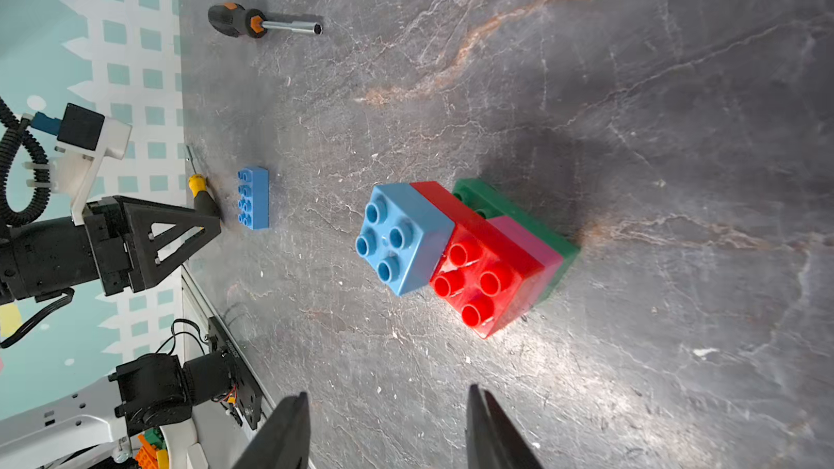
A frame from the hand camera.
Turn this picture upside down. Is the small blue brick at (404,236) then on the left or right of the yellow-and-black screwdriver at (198,184)?
A) left B) right
A
Which is horizontally closer to the image's left edge, the small blue brick at (404,236) or the orange-and-black screwdriver at (235,21)?
A) the small blue brick B) the orange-and-black screwdriver
B
If paint floods the photo upward from the bottom, does the orange-and-black screwdriver at (235,21) stay clear of it longer than the small blue brick at (404,236)?
A) yes B) no
A
